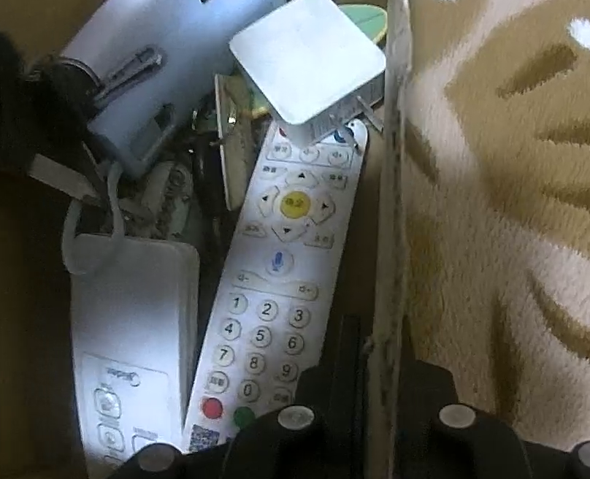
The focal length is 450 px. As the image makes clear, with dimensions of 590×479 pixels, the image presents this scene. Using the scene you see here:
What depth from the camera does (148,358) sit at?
0.496 ft

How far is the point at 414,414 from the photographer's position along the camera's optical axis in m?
0.079

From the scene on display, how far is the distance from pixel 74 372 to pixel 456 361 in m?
0.149

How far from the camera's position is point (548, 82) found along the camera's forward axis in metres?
0.179

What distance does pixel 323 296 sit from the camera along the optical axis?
156mm

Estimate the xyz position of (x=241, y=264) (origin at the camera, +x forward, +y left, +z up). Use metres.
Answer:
(0.167, 0.020, -0.009)

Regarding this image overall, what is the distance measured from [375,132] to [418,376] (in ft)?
0.399

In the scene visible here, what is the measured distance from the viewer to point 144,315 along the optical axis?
15.1 centimetres

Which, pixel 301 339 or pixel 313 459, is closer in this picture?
pixel 313 459

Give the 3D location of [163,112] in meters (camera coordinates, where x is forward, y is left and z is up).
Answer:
(0.165, 0.052, 0.048)

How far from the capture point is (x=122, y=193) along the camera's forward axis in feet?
0.545

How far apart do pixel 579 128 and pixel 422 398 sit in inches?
6.20

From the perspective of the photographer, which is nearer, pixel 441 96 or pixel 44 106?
pixel 44 106

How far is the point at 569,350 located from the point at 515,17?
168 mm

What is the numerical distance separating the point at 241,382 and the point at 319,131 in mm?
98

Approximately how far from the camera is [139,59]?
0.542 ft

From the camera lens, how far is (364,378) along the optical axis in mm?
95

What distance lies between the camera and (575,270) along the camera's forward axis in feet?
0.509

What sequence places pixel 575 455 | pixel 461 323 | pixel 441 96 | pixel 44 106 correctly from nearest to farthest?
pixel 575 455 → pixel 44 106 → pixel 461 323 → pixel 441 96

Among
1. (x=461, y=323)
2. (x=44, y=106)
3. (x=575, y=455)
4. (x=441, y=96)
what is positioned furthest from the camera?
(x=441, y=96)

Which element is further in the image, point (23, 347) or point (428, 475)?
point (23, 347)

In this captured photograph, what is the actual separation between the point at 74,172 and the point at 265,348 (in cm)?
9.4

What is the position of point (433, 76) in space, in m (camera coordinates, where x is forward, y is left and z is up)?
(0.192, -0.063, 0.076)
